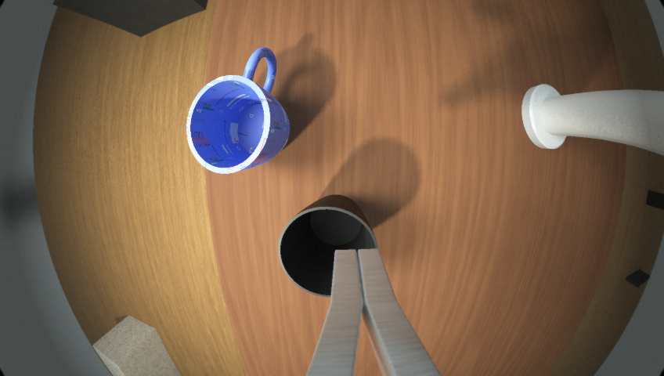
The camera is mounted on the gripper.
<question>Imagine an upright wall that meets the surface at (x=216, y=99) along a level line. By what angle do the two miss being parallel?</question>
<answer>1°</answer>
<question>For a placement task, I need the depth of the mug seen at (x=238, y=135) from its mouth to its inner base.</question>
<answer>84 millimeters</answer>
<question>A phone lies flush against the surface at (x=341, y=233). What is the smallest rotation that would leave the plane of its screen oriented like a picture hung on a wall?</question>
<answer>90°</answer>
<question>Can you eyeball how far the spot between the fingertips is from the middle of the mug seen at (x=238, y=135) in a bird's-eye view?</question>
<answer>132 millimeters</answer>
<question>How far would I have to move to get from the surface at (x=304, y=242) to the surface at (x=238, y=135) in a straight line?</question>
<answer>151 millimeters</answer>
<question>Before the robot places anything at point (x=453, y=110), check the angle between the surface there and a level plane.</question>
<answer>0°</answer>
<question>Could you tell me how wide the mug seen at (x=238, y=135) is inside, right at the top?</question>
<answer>77 millimeters</answer>
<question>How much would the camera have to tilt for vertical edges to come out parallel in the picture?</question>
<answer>79°</answer>
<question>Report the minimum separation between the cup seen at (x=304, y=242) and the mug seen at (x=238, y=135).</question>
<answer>56 millimeters</answer>
